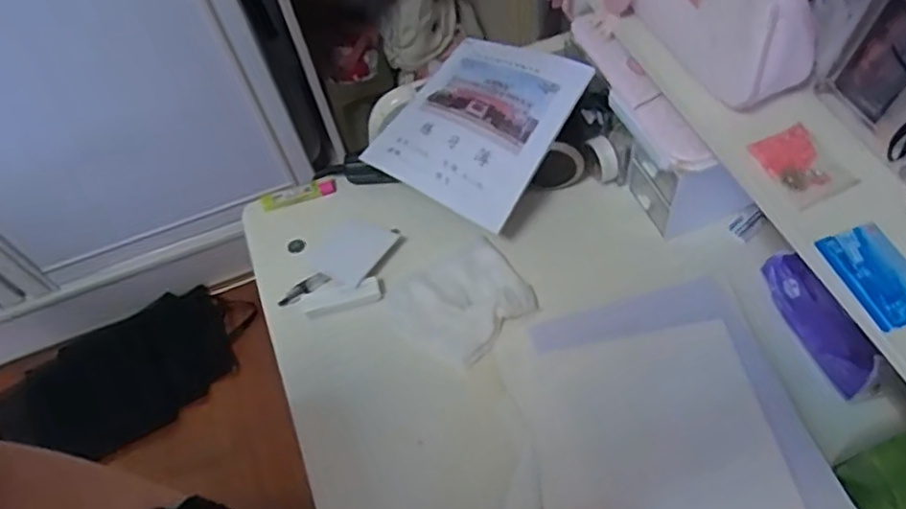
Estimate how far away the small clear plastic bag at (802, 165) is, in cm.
54.5
